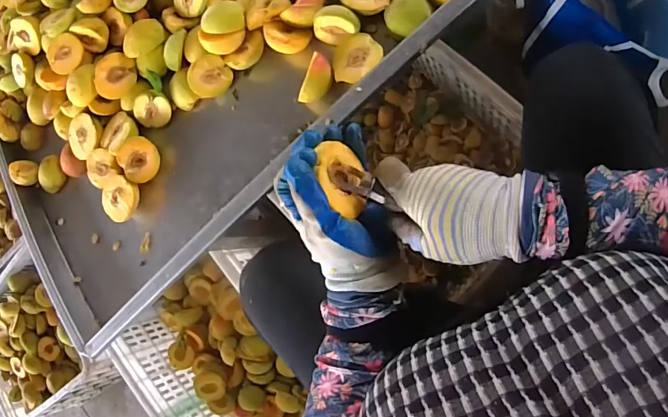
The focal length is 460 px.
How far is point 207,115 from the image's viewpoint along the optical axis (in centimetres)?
62.2

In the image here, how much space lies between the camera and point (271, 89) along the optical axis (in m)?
0.60

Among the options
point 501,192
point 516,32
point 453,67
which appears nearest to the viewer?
point 501,192

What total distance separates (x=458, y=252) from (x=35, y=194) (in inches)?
30.09

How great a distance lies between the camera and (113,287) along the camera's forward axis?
671 millimetres

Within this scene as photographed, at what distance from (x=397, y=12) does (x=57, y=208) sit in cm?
65.5

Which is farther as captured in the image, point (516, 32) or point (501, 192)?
point (516, 32)

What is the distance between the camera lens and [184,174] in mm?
634

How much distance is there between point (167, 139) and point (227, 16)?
210 millimetres

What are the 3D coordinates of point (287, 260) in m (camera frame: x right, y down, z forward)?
(-0.054, 0.060, 0.529)

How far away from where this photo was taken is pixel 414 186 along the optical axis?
0.36m

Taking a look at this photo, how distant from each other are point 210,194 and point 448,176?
1.196ft

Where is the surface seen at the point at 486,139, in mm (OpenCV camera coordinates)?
(289, -128, 830)

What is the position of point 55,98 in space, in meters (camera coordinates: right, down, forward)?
(-0.488, -0.187, 0.682)

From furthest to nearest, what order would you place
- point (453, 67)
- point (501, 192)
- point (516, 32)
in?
point (516, 32) > point (453, 67) > point (501, 192)

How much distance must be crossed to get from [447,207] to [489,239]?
1.58 inches

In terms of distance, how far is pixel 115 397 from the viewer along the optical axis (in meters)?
1.18

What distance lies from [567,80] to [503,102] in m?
0.23

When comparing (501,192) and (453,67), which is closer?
(501,192)

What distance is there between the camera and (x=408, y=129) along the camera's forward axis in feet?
2.99

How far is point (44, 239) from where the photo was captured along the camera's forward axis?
0.69 meters

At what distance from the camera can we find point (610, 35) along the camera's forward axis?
58.9 cm
